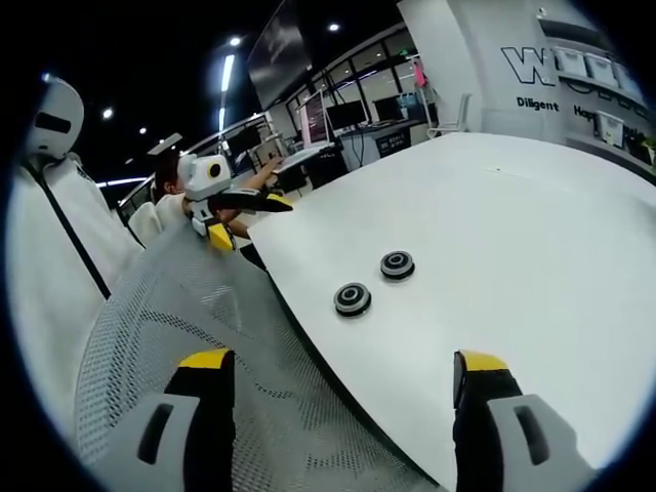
Prompt: Pick the nearer of point (241,327) and point (396,432).
1) point (396,432) 2) point (241,327)
Response: 1

Prompt: Estimate depth: point (395,300).
1) 24 centimeters 2) 40 centimeters 3) 15 centimeters
Response: 1

Prompt: Is point (330,255) farther from the camera than point (325,317), or is it the other way around?
1) point (325,317) 2) point (330,255)
Response: 2

Prompt: Any idea how far point (241,327) is from point (325,317)?
1) 20 centimeters 2) 11 centimeters
Response: 2

Prompt: What's the camera's distance to point (335,401)?
1) 19 centimeters 2) 2 centimeters 3) 9 centimeters 4) 4 centimeters
Response: 1

Prompt: Estimate the camera's range to point (506,300).
1) 25 centimeters 2) 13 centimeters 3) 18 centimeters 4) 9 centimeters
Response: 3

Prompt: Judging from the image, how far is point (396,432) from point (330,255)?
1) 28 centimeters 2) 15 centimeters 3) 53 centimeters
Response: 1

